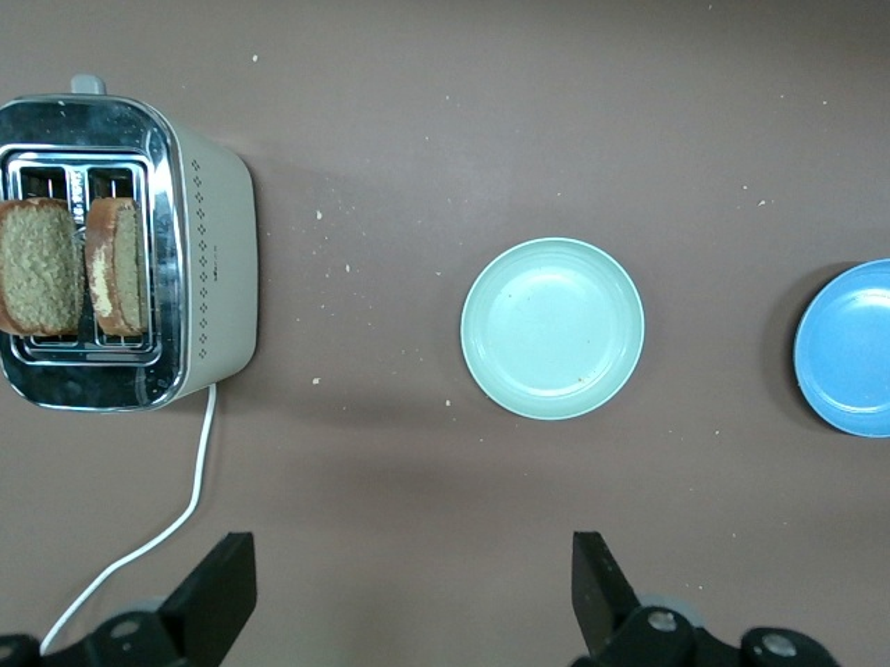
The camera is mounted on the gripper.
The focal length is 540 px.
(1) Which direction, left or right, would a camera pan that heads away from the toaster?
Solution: Right.
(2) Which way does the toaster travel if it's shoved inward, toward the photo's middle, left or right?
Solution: Right.
